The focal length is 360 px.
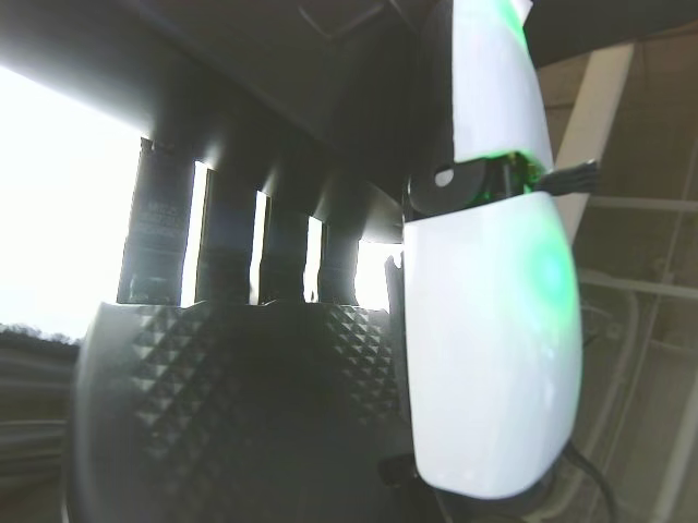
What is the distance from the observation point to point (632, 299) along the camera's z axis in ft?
5.801

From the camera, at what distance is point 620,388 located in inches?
70.07

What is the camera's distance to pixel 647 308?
1.746 meters

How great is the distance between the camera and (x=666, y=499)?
1528 millimetres
